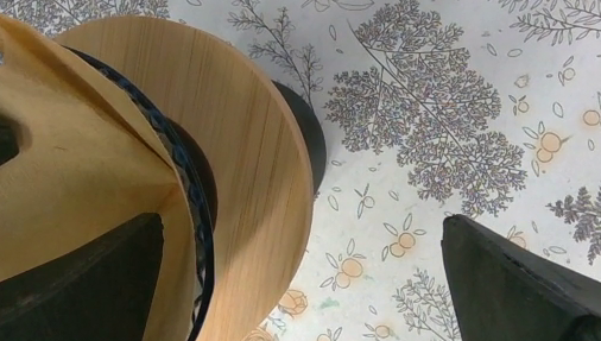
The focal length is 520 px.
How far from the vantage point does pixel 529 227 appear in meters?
0.29

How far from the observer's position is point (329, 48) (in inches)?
11.60

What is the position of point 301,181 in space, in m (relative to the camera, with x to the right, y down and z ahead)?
(0.000, 0.003, 0.161)

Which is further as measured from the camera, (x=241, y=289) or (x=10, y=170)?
(x=241, y=289)

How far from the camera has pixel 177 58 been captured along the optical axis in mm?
163

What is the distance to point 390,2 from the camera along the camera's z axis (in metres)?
0.28

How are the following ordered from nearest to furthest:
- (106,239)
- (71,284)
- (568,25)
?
(71,284) < (106,239) < (568,25)

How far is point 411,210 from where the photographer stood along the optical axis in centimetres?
29.8

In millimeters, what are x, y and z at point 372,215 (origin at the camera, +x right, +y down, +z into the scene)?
(42, 27, 303)

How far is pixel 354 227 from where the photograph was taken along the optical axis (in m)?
0.31

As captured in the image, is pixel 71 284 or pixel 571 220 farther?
pixel 571 220

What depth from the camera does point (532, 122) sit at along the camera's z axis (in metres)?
0.28

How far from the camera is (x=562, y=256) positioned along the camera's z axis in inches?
11.20

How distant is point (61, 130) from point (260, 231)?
6.6cm

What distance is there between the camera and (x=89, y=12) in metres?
0.32

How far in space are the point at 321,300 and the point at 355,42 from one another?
0.16 meters

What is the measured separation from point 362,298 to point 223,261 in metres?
0.16

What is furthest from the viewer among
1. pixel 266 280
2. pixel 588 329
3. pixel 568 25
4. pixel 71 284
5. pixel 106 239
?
pixel 568 25

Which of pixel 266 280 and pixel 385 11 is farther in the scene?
pixel 385 11

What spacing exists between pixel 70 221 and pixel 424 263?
8.36 inches

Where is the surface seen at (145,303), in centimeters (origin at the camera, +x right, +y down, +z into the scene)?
(-4.0, 3.5, 13.4)

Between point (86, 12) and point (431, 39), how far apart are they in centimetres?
21.3

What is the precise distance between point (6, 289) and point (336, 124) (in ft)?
0.74
